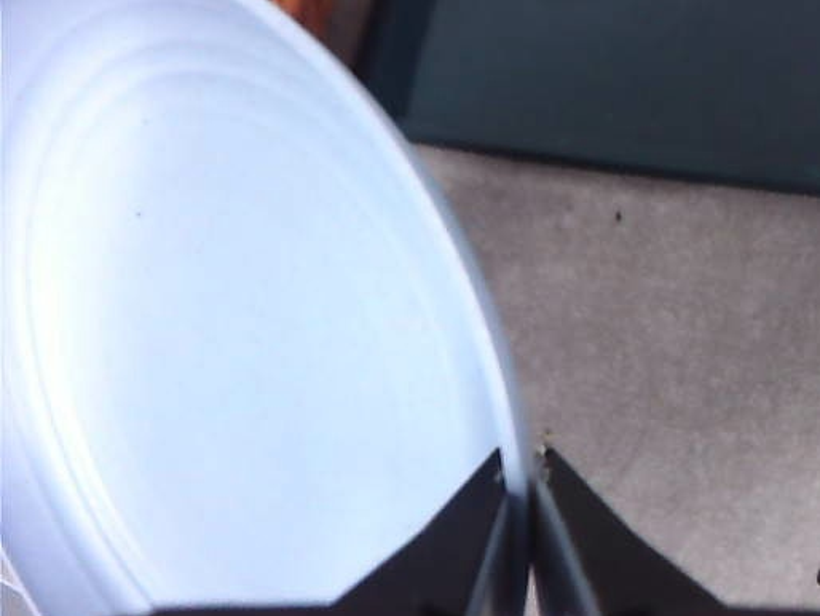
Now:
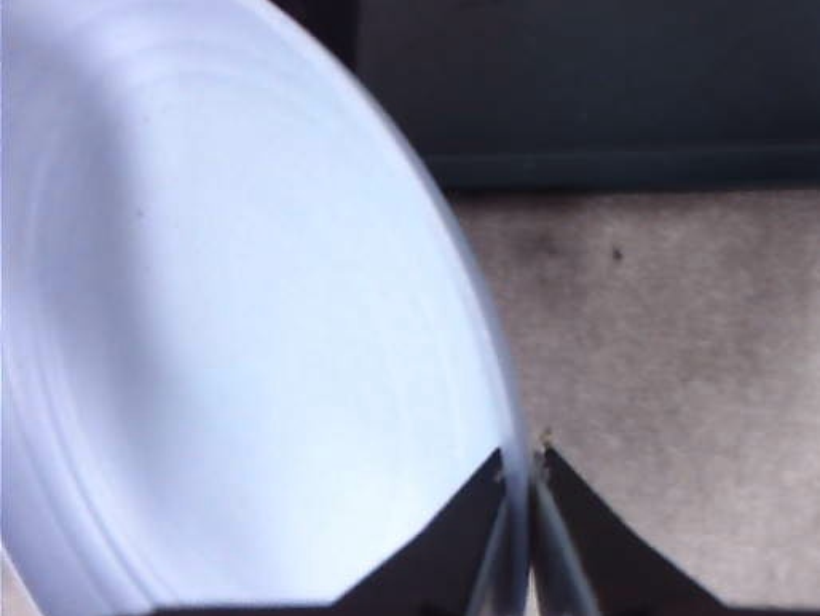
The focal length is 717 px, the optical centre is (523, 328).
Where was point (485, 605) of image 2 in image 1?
on the gripper
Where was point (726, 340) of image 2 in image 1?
[687, 284]
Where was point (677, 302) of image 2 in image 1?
[656, 254]
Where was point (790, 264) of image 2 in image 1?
[739, 237]
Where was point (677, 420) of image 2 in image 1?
[642, 337]
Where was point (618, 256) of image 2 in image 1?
[619, 217]
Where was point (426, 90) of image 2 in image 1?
[493, 79]
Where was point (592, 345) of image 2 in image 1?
[588, 278]
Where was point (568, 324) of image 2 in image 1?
[572, 261]
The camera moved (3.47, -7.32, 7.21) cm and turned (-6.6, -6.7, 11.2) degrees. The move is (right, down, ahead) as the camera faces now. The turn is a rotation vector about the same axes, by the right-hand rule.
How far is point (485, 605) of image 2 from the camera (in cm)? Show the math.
Same point in image 1: it moves with the camera, so can't triangulate
Depth by eye ≈ 9.0 cm
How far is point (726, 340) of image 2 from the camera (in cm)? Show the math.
Same point in image 1: (687, 284)
Lens distortion: small
Without the rotation = (687, 284) rotated by (6.6, 6.7, -11.2) degrees = (760, 156)
Disparity in y = 156 − 340 = -184 px
Pixels from centre = 156 − 328 = -172 px
Depth = (focal length × move down − pixels from centre × move ahead) ÷ disparity = (717 × (-7.32) − (-172) × 7.21) ÷ (-184) = (-5248.44 − (-1240.12)) ÷ (-184) = -4008.32 ÷ (-184) = 21.8 cm
